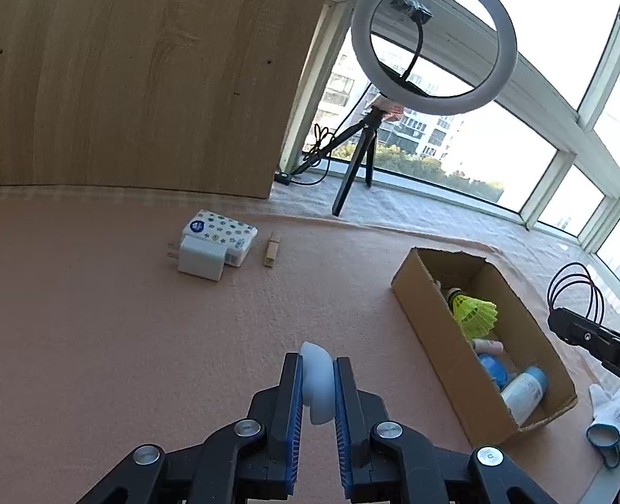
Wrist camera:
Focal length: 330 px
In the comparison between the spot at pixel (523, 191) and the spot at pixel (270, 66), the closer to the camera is the spot at pixel (270, 66).
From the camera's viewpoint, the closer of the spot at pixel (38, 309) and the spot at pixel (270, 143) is the spot at pixel (38, 309).
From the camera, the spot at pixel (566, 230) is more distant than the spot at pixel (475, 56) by 27.4 inches.
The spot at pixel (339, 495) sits 7.8 inches from the camera.
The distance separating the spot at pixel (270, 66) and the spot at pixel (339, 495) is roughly 19.5 inches.
